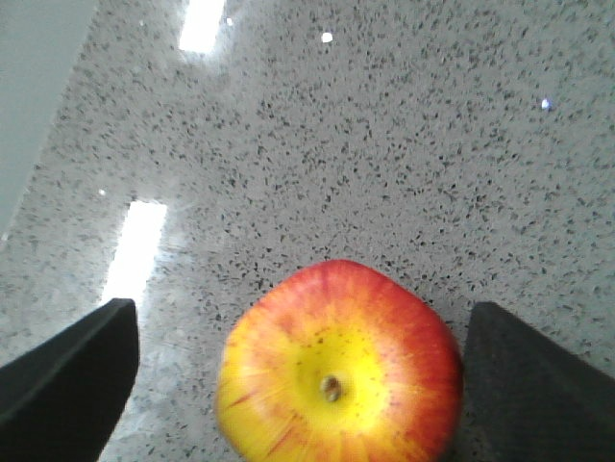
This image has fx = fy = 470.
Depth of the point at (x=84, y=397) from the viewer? approximately 3.5 in
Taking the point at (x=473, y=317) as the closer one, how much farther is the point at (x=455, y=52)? approximately 4.7 in
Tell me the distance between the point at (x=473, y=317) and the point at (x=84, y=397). approximately 3.3 in
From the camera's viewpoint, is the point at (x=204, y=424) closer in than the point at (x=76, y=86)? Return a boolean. true
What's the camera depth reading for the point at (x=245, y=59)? approximately 9.5 in
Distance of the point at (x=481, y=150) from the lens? approximately 8.4 in
